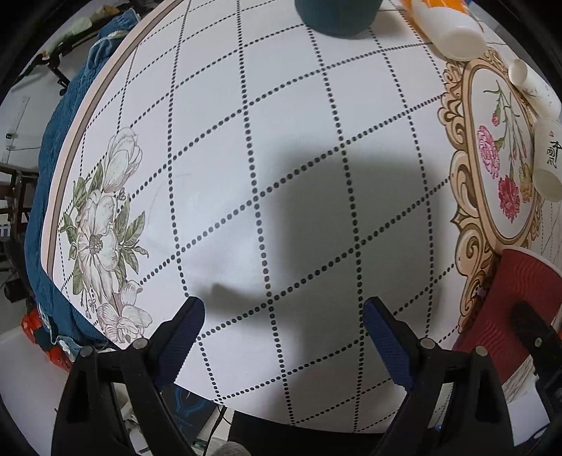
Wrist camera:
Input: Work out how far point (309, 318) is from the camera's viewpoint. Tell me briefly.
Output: About 12.9 centimetres from the camera.
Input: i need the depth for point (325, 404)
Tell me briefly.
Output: Roughly 13.4 centimetres from the viewpoint.
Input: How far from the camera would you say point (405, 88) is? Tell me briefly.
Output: The camera is 11.2 centimetres from point (405, 88).
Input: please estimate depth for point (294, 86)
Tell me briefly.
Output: About 11.7 centimetres from the camera.
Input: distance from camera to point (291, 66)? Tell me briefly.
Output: Around 11.5 centimetres.
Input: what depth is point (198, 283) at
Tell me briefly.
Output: Approximately 13.0 centimetres.
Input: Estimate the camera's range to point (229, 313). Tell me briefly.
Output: Around 13.0 centimetres.
